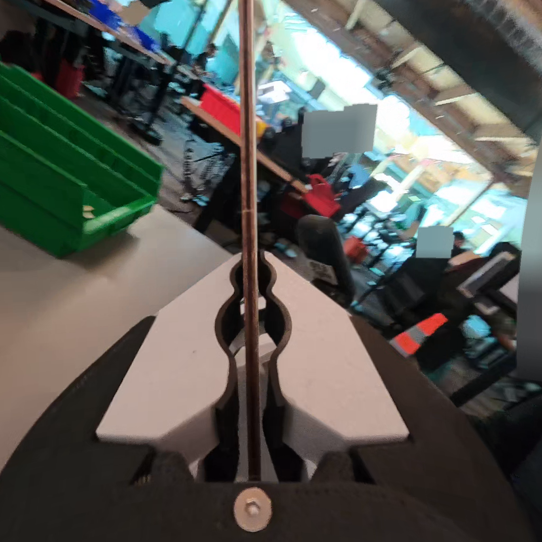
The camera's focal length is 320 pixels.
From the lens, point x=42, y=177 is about 12.0 inches away.
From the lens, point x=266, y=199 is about 83.9 inches away.
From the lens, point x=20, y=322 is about 10.5 inches away.
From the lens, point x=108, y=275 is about 15.0 inches away.
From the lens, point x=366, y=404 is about 2.7 inches away.
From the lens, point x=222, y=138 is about 65.4 inches away.
